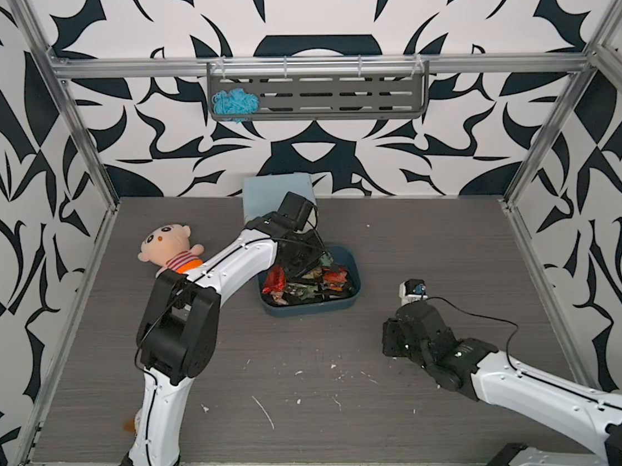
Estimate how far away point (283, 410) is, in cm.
85.5
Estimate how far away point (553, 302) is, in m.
1.066
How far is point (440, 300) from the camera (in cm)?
77.4
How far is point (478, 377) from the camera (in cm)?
58.3
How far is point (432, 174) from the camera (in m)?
1.210
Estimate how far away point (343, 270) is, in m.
1.044
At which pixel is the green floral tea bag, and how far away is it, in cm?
(313, 292), 96.9 cm
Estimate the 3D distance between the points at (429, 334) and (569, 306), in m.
0.588
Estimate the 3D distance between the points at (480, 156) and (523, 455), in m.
0.791
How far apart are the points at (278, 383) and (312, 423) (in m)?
0.107
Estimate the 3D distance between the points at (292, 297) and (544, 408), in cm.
56.1
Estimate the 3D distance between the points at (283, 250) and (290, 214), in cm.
8.8
